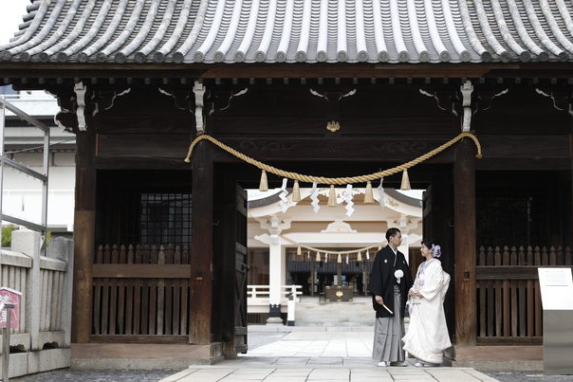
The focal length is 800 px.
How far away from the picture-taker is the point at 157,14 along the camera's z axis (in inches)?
455

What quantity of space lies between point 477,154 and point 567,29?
7.19 ft

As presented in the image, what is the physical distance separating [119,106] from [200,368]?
3.68 metres

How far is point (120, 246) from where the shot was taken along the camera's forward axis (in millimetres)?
11576

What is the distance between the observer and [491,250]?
10.3 metres

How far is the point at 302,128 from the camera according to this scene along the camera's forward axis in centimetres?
1065

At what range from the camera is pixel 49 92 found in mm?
10698

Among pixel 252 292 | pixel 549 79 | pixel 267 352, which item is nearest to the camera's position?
pixel 549 79

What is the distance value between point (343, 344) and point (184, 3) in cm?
1007

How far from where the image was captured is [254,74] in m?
9.65

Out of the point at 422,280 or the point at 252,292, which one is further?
the point at 252,292

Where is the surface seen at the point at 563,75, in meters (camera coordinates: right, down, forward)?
(3.33, -1.39, 9.45)

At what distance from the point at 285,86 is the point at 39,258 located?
3.69 m

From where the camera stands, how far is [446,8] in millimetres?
11545

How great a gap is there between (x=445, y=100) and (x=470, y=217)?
1592mm

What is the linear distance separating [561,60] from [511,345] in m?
3.63

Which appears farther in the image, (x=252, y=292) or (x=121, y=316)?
(x=252, y=292)

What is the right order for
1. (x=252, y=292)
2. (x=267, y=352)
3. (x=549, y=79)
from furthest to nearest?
(x=252, y=292) > (x=267, y=352) > (x=549, y=79)

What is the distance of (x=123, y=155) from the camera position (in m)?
10.7

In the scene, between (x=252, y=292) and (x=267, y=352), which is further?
(x=252, y=292)

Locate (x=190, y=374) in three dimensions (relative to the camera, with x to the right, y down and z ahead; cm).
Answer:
(-104, 199, 878)

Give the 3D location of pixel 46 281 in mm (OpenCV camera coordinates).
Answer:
(-2981, 1121, 10140)

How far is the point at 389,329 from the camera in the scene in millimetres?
10365
